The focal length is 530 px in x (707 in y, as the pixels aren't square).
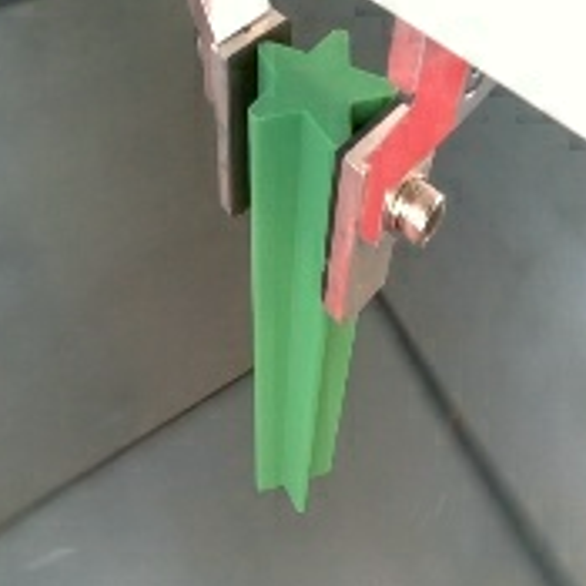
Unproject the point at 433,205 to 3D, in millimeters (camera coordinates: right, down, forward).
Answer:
(28, -13, 107)

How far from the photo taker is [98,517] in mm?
327

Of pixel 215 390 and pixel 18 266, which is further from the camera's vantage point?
pixel 215 390

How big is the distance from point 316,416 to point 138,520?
194 millimetres

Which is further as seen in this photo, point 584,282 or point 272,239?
point 584,282

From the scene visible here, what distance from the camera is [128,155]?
1.049 ft

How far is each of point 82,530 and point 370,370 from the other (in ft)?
0.728

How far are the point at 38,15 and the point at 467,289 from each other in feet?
1.016

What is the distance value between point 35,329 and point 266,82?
0.766 feet

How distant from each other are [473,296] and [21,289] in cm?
30.4

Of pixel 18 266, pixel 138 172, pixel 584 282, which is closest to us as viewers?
pixel 18 266

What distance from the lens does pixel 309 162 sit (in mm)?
129

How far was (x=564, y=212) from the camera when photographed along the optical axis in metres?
0.360

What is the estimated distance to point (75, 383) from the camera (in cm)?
32.1

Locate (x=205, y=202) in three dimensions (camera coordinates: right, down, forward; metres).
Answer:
(-0.058, -0.044, 0.348)

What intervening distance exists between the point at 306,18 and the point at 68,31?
0.574ft

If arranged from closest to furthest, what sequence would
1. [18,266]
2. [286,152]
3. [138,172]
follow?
[286,152], [18,266], [138,172]

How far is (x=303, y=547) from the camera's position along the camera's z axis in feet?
1.109

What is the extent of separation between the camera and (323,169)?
0.409 feet

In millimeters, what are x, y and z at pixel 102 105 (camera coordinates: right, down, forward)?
(-113, -83, 309)

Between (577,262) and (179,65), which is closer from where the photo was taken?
(179,65)

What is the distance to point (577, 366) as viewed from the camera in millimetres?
349

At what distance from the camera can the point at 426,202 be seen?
0.107 meters
